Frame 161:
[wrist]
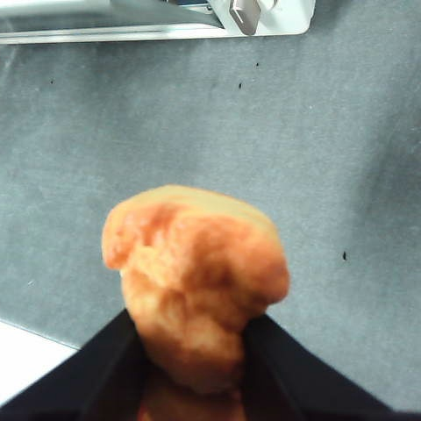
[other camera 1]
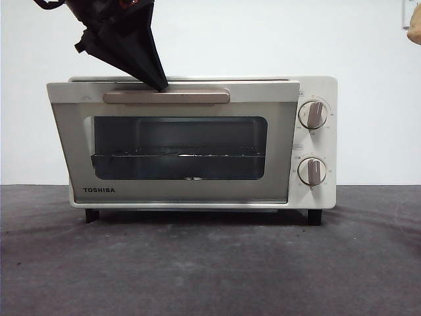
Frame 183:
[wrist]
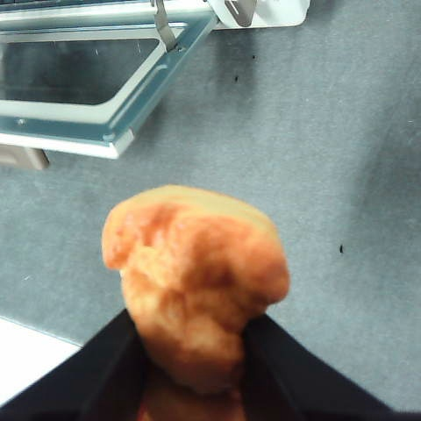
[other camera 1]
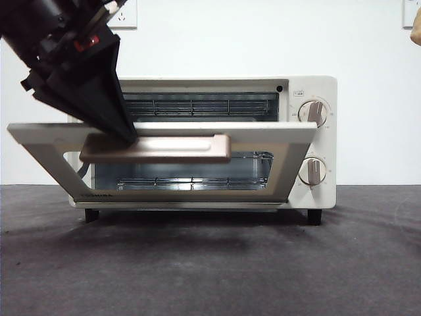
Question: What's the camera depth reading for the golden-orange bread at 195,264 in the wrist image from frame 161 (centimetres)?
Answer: 8.7 cm

